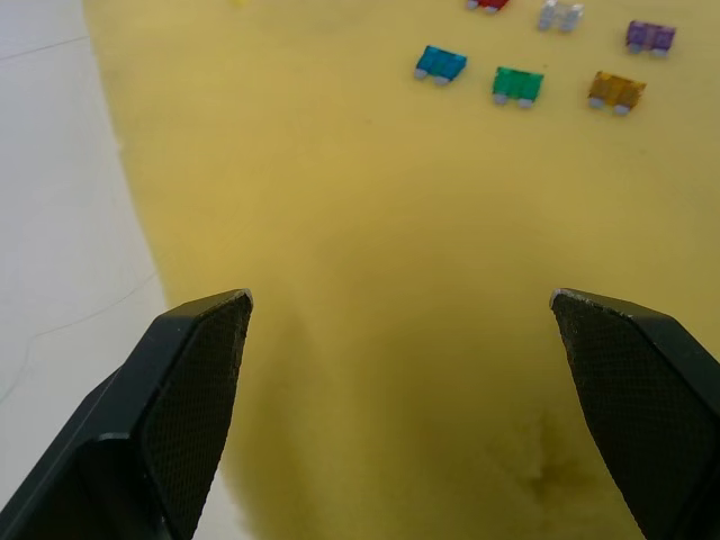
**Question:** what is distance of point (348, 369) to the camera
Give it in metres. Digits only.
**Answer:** 0.111

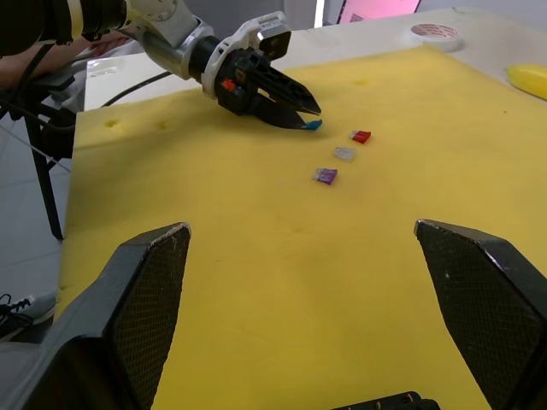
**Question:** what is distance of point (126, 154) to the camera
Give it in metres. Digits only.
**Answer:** 0.324

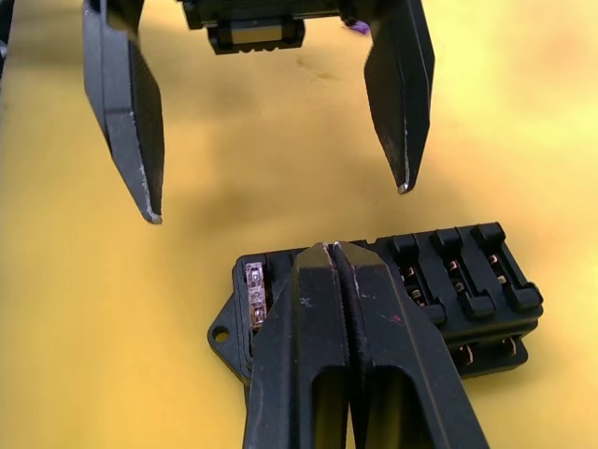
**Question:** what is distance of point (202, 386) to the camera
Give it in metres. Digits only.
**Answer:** 0.115

